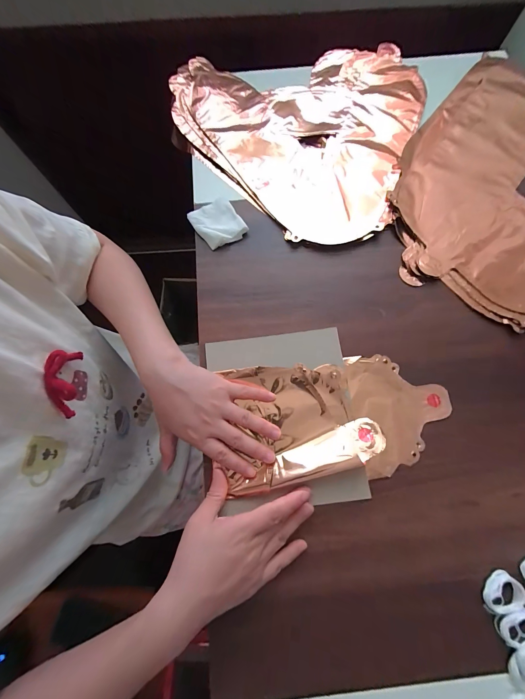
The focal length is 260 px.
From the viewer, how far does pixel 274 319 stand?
341mm

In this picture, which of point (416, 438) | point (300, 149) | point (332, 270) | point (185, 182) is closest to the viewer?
point (416, 438)

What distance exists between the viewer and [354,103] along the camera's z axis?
447mm

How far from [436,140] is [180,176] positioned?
0.734 metres

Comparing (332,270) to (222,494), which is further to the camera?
(332,270)

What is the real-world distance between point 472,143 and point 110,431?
0.685 meters

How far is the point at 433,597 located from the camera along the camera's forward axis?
25.6 centimetres

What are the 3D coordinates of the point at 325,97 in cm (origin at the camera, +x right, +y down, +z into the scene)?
(11.0, -44.1, 46.0)

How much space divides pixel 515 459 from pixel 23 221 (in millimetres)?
550

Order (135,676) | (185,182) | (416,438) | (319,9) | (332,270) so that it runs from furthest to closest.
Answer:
(185,182) → (319,9) → (332,270) → (416,438) → (135,676)

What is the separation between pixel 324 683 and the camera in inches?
9.35

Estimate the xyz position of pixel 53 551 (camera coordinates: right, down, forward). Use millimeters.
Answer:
(-200, 193, 252)

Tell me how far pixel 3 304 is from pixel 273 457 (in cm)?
27.6

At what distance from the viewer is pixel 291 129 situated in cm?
42.8

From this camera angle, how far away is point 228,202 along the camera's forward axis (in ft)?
1.264

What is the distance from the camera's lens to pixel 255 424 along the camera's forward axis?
0.291 meters

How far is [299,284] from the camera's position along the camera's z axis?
1.164 ft

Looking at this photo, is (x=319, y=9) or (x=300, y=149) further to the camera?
(x=319, y=9)

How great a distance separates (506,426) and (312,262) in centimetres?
30.3

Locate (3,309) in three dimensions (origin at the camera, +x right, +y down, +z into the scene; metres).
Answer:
(-0.202, -0.031, 0.206)

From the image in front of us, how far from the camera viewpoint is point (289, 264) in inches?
14.27

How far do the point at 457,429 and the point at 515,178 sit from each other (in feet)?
1.332

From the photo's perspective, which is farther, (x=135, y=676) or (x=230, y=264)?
(x=230, y=264)
